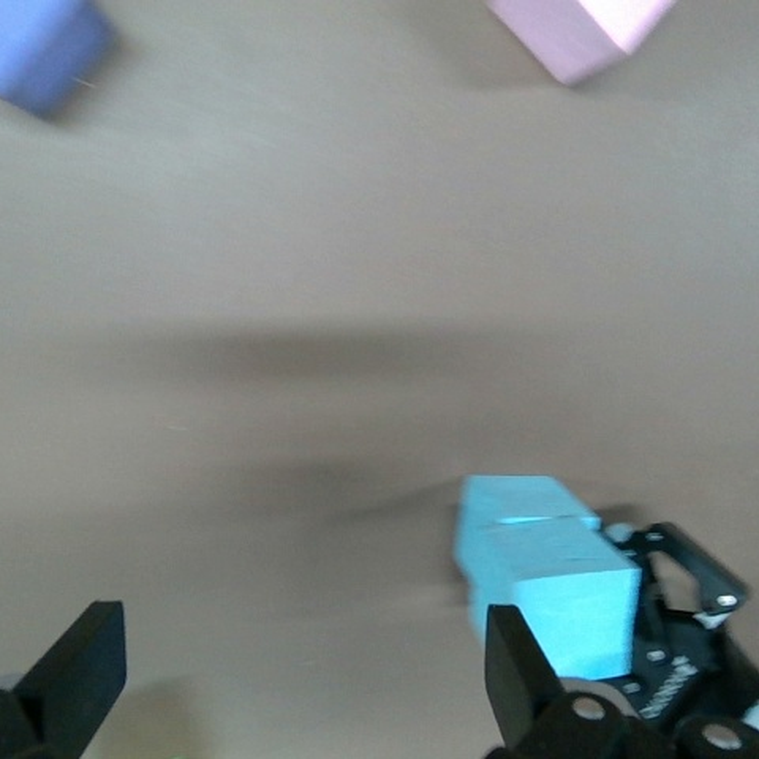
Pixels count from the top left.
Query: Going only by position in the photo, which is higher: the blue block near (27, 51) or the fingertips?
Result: the blue block near (27, 51)
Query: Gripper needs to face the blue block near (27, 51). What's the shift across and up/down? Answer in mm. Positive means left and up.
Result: 119, 190
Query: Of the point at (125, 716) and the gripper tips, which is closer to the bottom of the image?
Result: the point at (125, 716)
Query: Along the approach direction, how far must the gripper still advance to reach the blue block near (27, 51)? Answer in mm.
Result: 99
